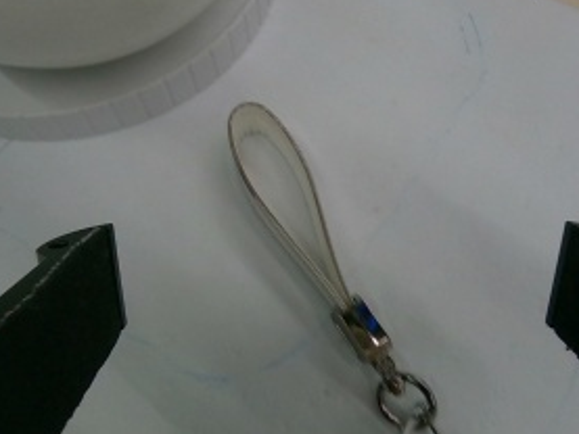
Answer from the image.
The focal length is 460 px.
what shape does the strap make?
a long teardrop loop
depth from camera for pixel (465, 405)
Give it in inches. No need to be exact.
The camera is 5 inches from pixel (465, 405).
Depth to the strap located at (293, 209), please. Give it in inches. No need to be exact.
Depth: 6 inches.
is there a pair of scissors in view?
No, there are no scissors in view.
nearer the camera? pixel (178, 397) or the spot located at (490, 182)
That's pixel (178, 397).
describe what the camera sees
A pale strap with a metal clasp and ring lies on a white surface between two black gripper fingers, with a round white object at the top left.
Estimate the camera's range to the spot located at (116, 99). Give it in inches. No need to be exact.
Around 6 inches.
